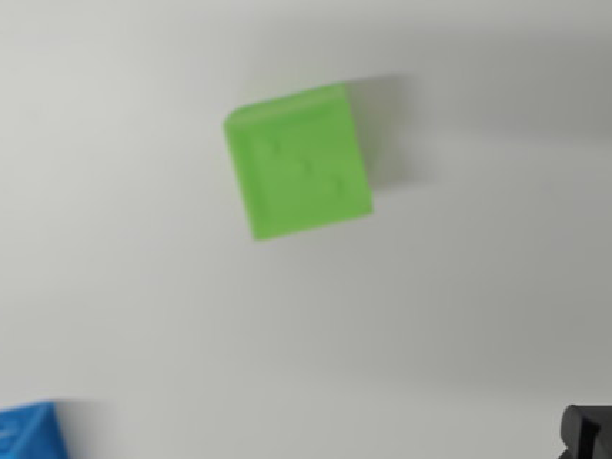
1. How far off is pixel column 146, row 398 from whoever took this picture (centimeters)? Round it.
The depth is 39 cm.
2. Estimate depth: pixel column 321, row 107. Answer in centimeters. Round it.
It's roughly 30 cm from the lens.
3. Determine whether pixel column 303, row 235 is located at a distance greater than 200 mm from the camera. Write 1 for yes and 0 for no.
1
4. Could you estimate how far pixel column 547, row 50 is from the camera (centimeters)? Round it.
It's about 35 cm away.
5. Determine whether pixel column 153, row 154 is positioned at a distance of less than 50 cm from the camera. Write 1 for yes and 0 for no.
1
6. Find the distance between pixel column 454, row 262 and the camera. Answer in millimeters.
Roughly 370 mm from the viewpoint.
